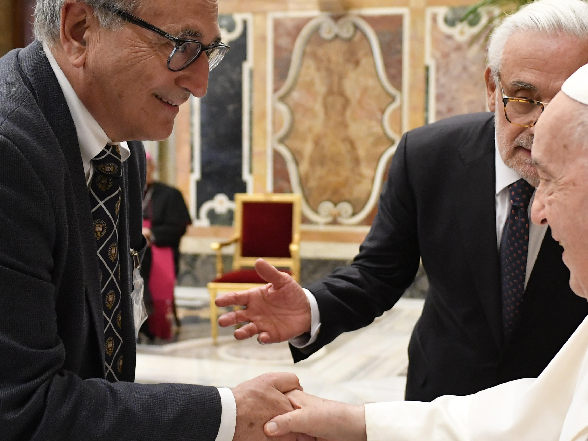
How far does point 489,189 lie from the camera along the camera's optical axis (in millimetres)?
2165

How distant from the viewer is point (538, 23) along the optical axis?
1981mm

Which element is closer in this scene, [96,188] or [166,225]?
[96,188]

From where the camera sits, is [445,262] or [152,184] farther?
[152,184]

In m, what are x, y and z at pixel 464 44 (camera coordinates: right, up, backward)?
(1.68, 1.74, -8.41)

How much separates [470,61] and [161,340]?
3975mm

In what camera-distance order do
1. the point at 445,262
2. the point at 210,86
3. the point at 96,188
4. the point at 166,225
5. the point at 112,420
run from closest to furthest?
the point at 112,420 → the point at 96,188 → the point at 445,262 → the point at 166,225 → the point at 210,86

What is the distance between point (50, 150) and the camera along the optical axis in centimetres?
154

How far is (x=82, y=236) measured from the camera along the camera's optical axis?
162cm

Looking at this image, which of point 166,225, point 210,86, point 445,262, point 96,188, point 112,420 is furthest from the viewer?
point 210,86

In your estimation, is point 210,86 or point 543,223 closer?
point 543,223

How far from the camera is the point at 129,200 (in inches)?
78.7

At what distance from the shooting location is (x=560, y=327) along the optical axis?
2045 millimetres

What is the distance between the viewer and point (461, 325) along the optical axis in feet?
7.07

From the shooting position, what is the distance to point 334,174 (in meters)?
8.96

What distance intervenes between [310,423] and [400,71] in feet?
23.4

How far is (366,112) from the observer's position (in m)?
8.84

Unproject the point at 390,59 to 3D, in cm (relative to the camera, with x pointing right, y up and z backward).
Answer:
(98, 163, -869)

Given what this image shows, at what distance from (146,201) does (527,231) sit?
20.3 feet

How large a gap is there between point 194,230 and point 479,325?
7470mm

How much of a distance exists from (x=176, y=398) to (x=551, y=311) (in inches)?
37.3

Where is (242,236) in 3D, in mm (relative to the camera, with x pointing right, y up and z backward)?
(-470, -154, -8087)

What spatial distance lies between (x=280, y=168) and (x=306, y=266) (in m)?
1.08
